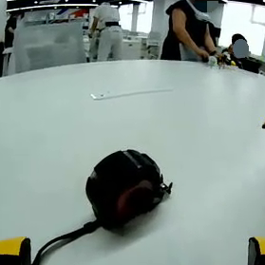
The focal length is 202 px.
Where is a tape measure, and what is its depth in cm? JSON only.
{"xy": [124, 188], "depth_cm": 19.3}
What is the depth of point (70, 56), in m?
1.04
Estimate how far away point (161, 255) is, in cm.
20.3
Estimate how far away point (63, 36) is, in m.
0.98
